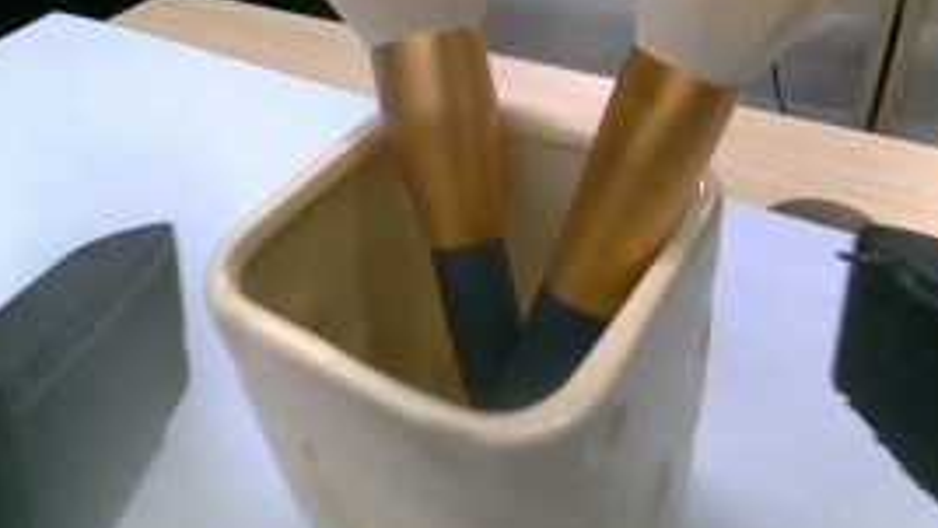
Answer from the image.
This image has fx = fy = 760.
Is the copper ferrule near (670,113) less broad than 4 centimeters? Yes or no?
Yes.
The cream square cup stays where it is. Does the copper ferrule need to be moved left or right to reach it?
left
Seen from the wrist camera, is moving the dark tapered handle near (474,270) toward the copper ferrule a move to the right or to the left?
right
